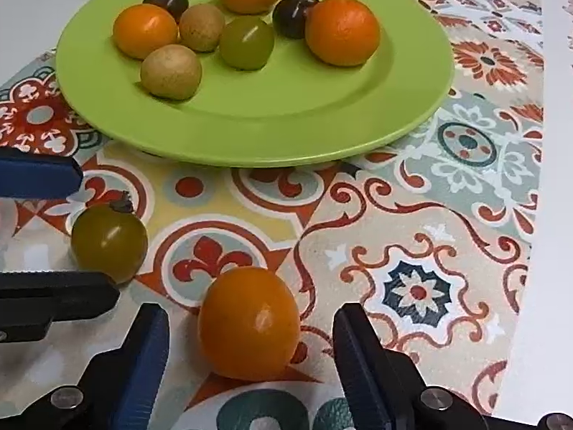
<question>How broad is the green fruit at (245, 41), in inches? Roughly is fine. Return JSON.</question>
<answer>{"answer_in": 1}</answer>
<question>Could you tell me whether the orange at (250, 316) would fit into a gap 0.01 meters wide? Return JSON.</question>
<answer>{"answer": false}</answer>
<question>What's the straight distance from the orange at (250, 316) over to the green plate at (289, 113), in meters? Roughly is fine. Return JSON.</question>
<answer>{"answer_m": 0.11}</answer>
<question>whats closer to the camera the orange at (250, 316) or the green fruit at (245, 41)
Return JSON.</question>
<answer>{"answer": "orange"}</answer>
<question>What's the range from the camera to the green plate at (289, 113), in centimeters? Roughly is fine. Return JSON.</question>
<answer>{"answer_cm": 20}</answer>
